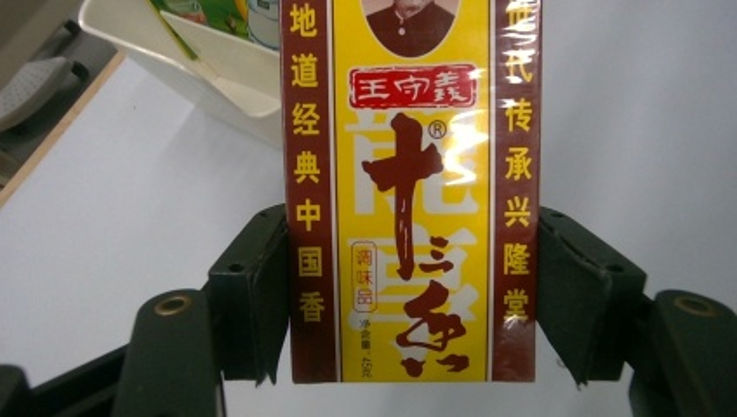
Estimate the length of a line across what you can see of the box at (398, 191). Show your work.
True size ≈ 5.2 cm
Edge pixels: (287, 191), (537, 191)
Size in pixels = 537 − 287 = 250 px
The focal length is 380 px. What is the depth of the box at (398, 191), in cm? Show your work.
Distance = focal length × true size / size in pixels = 380 × 5.2 / 250 = 7.9 cm
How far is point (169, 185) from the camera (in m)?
0.275
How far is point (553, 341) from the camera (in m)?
0.076
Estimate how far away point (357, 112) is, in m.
0.076
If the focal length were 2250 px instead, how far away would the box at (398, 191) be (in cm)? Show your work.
Distance = focal length × true size / size in pixels = 2250 × 5.2 / 250 = 46.8 cm
